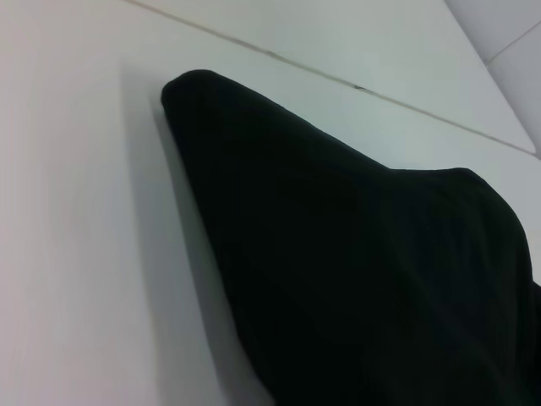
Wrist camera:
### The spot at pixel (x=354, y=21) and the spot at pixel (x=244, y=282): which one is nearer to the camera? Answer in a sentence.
In the comparison between the spot at pixel (x=354, y=21) and the spot at pixel (x=244, y=282), the closer to the camera is the spot at pixel (x=244, y=282).

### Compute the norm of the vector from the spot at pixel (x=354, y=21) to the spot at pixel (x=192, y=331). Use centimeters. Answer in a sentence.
The Euclidean distance from the spot at pixel (x=354, y=21) to the spot at pixel (x=192, y=331) measures 43.8 cm.

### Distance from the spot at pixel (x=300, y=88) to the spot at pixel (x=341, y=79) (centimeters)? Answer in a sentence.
The segment joining the spot at pixel (x=341, y=79) and the spot at pixel (x=300, y=88) has a length of 7.5 cm.

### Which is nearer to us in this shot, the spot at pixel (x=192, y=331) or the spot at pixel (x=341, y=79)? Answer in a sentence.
Between the spot at pixel (x=341, y=79) and the spot at pixel (x=192, y=331), the nearer to the camera turns out to be the spot at pixel (x=192, y=331).

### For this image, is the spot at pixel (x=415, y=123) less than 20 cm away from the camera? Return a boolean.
false

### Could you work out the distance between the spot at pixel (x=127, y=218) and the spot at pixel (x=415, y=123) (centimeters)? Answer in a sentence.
The distance of the spot at pixel (x=127, y=218) from the spot at pixel (x=415, y=123) is about 37.6 cm.

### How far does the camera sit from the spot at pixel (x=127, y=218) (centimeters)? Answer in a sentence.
The camera sees the spot at pixel (x=127, y=218) at a depth of 21.8 cm.

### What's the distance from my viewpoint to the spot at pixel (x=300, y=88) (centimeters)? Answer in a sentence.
The spot at pixel (x=300, y=88) is at a depth of 39.0 cm.

